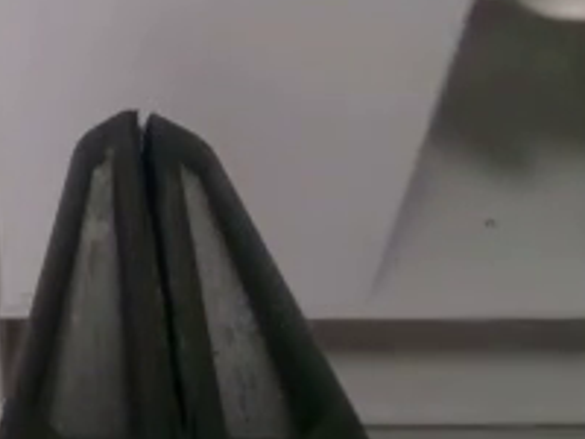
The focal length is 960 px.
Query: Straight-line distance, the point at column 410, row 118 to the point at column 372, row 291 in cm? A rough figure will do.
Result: 14
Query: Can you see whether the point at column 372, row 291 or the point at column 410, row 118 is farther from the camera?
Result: point at column 372, row 291
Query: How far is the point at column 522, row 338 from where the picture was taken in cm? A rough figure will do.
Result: 76
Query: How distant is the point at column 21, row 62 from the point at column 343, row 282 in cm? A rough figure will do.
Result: 24
